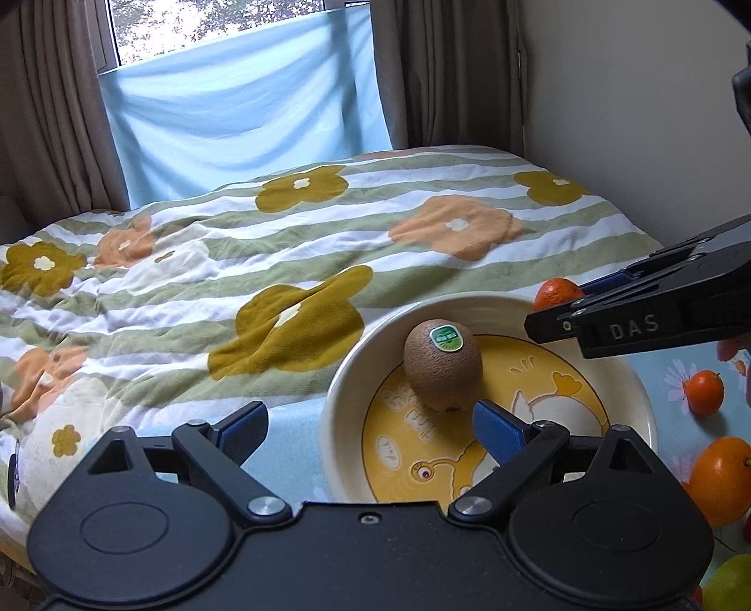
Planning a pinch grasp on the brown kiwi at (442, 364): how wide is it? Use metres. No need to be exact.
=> Maybe 0.05 m.
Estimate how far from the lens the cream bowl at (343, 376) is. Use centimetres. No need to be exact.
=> 21 cm or so.
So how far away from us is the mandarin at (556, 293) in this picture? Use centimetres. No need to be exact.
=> Estimated at 18 cm.
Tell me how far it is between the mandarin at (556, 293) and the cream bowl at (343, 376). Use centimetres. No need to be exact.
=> Around 14 cm.
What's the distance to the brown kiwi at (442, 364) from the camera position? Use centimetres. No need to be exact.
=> The camera is 20 cm from the brown kiwi at (442, 364).
